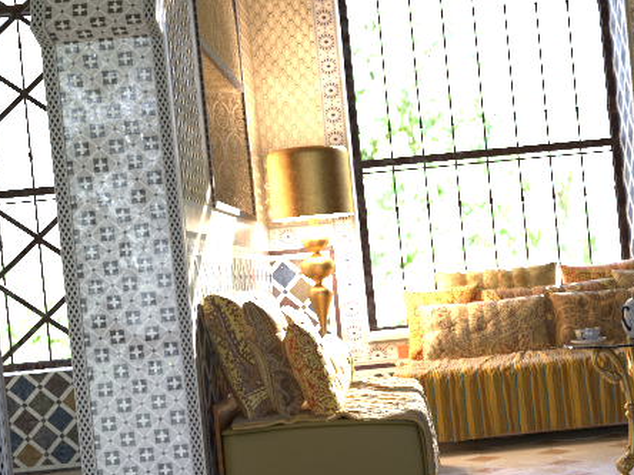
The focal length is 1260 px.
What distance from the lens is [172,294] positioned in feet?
24.2

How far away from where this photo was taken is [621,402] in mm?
10766

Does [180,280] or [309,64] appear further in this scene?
[309,64]

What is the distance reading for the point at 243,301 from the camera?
8.26 meters

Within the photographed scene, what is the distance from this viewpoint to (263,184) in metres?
12.3

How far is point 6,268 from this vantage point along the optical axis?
12918 mm

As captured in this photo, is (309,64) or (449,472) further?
(309,64)

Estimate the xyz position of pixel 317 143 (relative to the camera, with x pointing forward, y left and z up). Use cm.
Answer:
(1237, -1, 91)

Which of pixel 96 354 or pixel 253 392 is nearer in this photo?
pixel 96 354

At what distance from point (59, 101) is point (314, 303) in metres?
4.51

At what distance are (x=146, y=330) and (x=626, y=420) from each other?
5.07 m

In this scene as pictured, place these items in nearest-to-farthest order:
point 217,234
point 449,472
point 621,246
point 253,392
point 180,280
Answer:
point 180,280, point 253,392, point 217,234, point 449,472, point 621,246

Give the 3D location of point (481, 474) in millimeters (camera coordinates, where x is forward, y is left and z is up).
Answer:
(9636, -1271, -1832)

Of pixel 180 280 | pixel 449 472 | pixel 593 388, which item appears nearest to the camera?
pixel 180 280

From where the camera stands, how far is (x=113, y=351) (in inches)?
291

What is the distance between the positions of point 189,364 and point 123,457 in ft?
2.16

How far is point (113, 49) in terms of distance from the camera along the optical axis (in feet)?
24.4

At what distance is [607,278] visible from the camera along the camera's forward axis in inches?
463

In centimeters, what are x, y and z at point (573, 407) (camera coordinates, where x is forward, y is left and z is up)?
(1079, -222, -148)

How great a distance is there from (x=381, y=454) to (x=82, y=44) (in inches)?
117

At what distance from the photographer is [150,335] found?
7374 mm

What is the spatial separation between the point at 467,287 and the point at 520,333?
745mm

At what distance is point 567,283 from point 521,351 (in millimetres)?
1071
